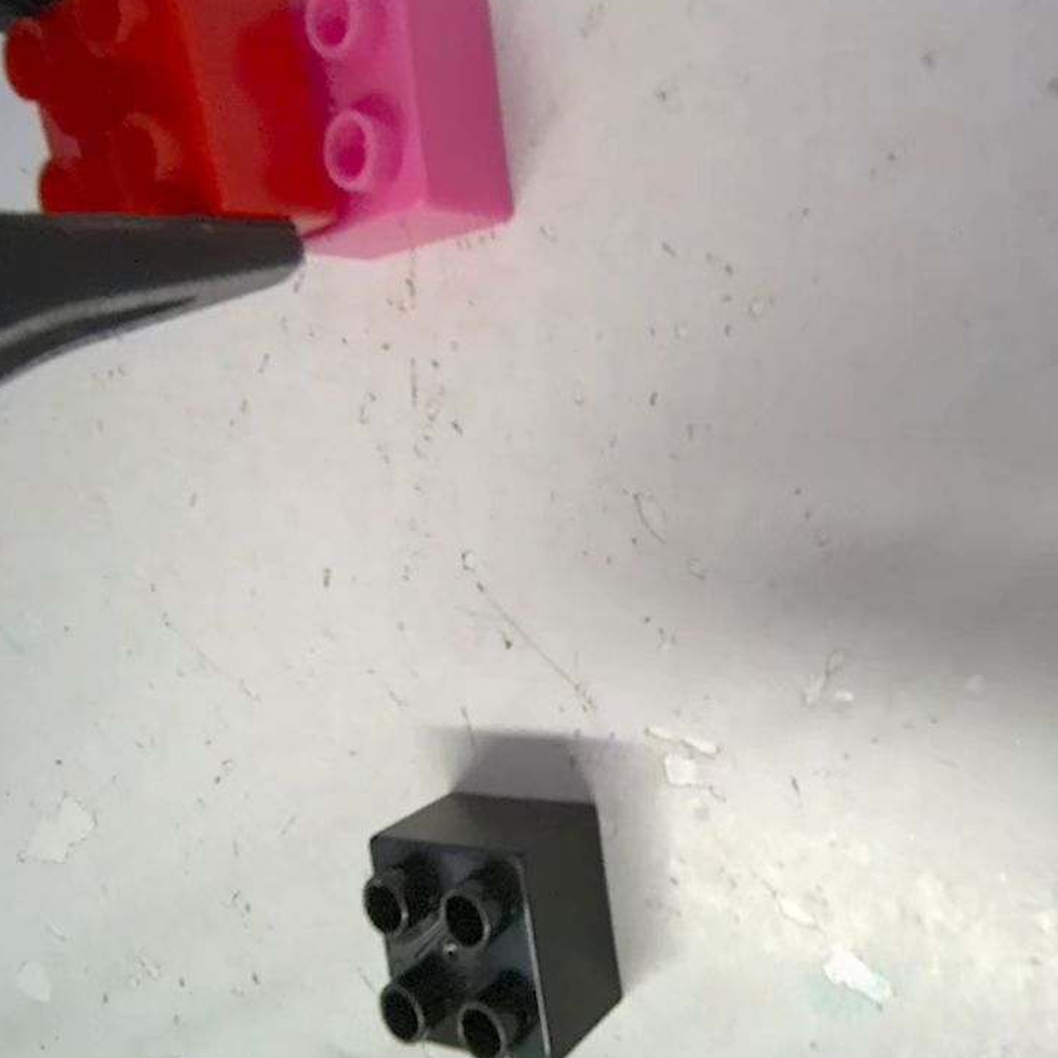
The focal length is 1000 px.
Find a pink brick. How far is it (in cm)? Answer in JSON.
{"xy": [398, 28], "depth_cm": 13.1}
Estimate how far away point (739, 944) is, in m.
0.149
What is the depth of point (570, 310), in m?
0.149
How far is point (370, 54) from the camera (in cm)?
13.3
